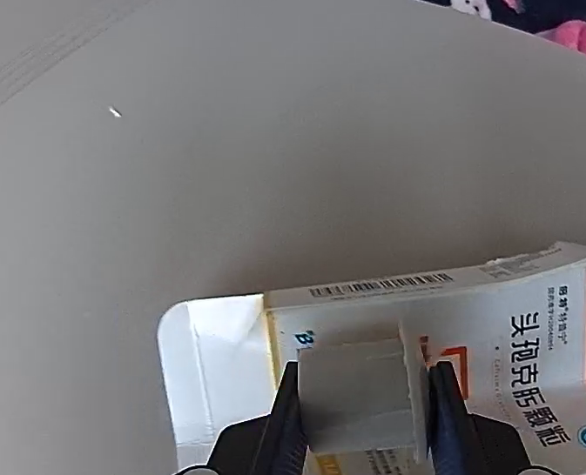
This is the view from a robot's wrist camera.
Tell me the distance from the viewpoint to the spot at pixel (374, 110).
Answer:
9.5 inches
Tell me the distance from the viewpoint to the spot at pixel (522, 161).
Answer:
8.6 inches
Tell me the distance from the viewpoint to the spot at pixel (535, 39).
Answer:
11.8 inches
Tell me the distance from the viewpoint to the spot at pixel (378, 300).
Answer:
5.1 inches
